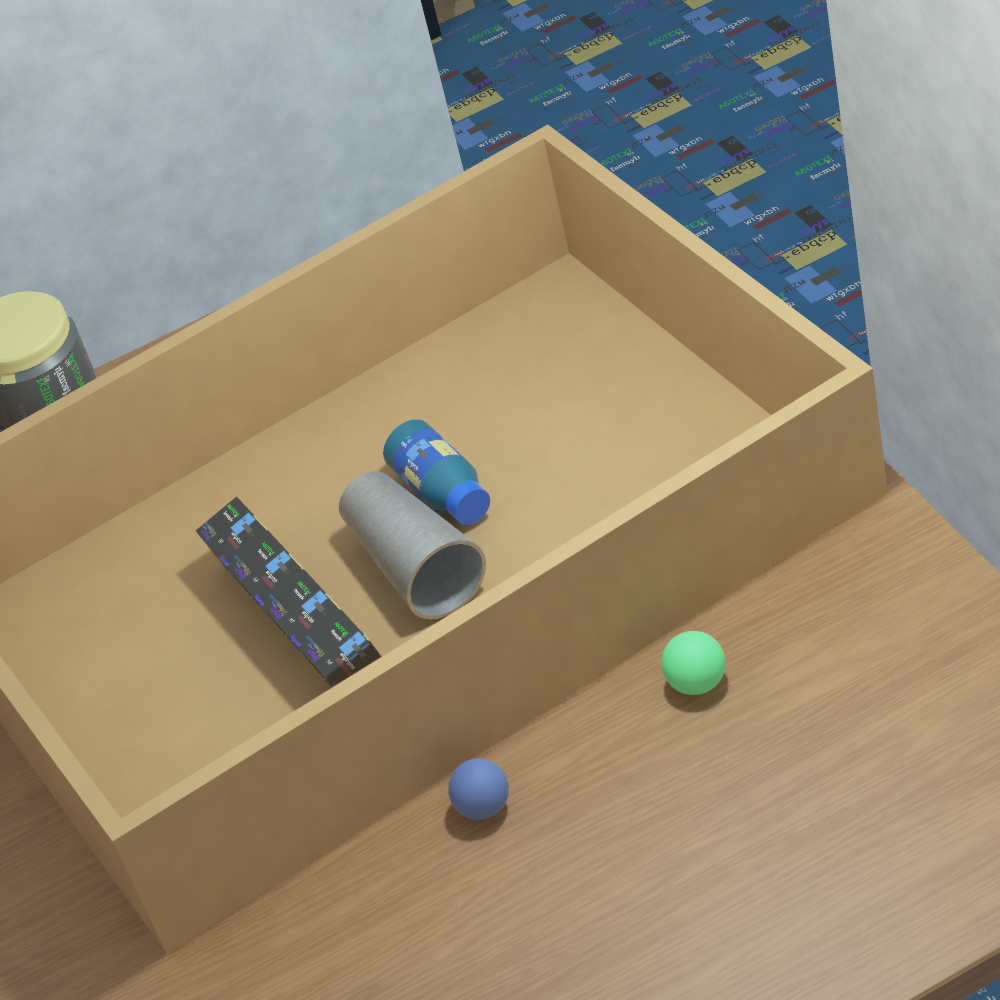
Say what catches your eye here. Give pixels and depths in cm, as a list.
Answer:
- box (287, 594): 179.3 cm
- cup (413, 545): 178.7 cm

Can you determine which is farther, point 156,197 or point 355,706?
point 156,197

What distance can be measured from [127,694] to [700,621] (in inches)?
16.17

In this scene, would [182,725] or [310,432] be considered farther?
[310,432]

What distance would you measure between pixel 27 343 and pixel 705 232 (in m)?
1.313

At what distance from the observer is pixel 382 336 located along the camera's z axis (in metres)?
2.015

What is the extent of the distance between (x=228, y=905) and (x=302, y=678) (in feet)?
0.649

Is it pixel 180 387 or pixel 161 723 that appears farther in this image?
pixel 180 387

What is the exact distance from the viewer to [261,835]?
1649mm

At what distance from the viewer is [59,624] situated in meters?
1.889

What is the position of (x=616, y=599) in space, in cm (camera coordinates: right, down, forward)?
(7.8, 6.7, 172.2)

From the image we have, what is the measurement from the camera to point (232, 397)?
196.2 centimetres

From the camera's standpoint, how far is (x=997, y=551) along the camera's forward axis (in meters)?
2.481

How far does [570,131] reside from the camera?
3239 millimetres

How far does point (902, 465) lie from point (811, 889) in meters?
1.064

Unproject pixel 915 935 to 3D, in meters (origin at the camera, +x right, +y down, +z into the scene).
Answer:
(0.253, 0.265, 1.559)

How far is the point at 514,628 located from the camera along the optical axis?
66.13 inches

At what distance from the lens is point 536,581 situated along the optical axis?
166.7cm
